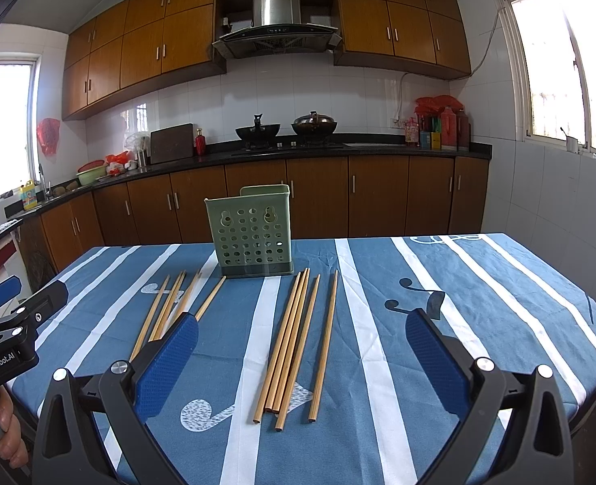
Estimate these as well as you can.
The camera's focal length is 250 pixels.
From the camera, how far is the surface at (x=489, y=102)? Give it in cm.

Around 126.6cm.

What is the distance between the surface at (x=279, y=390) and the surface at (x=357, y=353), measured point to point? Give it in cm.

It comes to 9.9cm.

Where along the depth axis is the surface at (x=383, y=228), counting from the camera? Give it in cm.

163.8cm or so.

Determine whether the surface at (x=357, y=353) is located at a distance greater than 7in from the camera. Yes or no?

Yes.

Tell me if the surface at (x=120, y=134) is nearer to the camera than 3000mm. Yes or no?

Yes.

